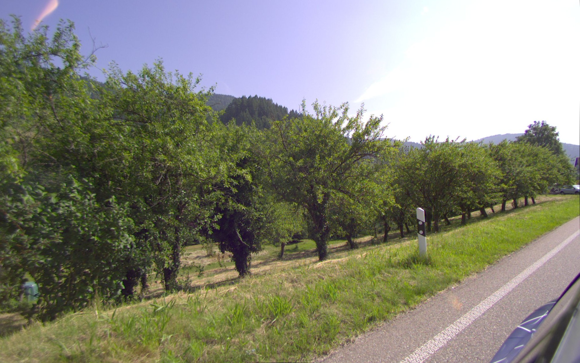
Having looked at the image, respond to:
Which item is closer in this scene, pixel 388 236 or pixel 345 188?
pixel 345 188

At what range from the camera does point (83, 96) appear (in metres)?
5.25

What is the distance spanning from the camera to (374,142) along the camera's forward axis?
8.84 m

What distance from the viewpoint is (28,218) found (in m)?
5.00

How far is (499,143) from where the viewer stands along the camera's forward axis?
79.0ft

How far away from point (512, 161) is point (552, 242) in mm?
17996

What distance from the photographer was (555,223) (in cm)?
1083

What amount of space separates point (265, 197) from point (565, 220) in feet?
39.2

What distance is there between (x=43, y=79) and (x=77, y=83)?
72 centimetres

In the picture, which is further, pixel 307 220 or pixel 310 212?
pixel 307 220

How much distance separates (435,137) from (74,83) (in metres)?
16.6

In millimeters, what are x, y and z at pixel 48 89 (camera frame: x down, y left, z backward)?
(-1422, 3960, -4991)

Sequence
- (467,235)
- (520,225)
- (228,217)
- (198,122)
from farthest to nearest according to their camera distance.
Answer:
(228,217), (520,225), (467,235), (198,122)

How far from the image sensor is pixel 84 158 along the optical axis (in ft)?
25.2

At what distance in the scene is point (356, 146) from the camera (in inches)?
359

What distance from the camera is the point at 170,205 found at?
24.6 feet

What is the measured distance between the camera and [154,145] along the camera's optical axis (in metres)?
7.37

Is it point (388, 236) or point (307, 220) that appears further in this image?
point (388, 236)

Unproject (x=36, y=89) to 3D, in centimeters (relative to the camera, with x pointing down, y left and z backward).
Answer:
(-144, 421, -505)

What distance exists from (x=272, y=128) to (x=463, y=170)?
10395 millimetres

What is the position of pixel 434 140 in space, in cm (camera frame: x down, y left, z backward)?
(-199, -825, -1670)

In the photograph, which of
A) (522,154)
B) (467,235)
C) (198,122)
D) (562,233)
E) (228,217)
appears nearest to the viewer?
(198,122)

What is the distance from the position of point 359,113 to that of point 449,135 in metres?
8.48
